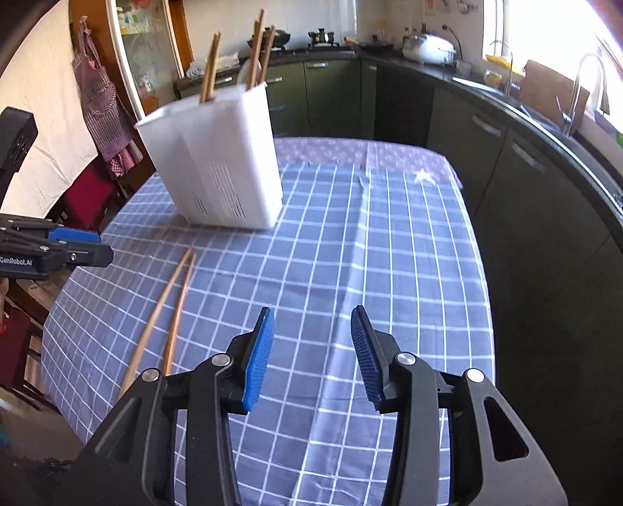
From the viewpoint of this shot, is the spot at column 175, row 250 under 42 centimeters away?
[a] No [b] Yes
[b]
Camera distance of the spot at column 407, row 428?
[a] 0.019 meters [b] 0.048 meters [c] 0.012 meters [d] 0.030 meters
[b]
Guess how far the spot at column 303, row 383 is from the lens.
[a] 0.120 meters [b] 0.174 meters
[b]
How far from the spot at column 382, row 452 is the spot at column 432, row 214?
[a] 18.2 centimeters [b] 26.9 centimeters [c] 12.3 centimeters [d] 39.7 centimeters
[b]
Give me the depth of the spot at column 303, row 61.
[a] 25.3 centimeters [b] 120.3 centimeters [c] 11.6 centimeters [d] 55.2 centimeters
[b]
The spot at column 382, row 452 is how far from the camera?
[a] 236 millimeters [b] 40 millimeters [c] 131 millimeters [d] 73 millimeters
[c]
